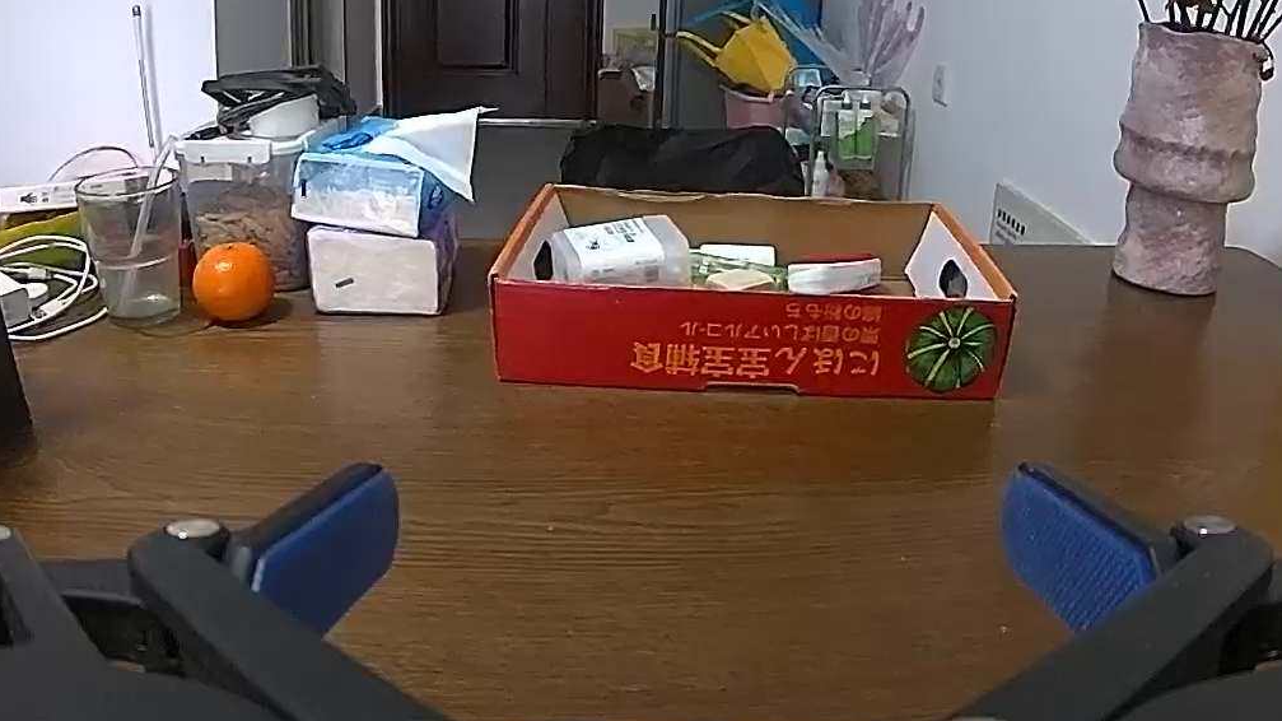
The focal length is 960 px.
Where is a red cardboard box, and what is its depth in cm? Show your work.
Location: (931, 333)
Edges: (490, 282), (1015, 306)
Size in pixels = √((1015 - 490)² + (306 - 282)²) = 526 px
True size ≈ 32.7 cm
Distance = focal length · true size / size in pixels = 960 · 32.7 / 526 = 59.7 cm
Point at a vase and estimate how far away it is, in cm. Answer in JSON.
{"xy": [1192, 108], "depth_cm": 74.8}
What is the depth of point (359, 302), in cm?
67.9
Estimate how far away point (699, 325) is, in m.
0.581
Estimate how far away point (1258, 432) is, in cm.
55.1
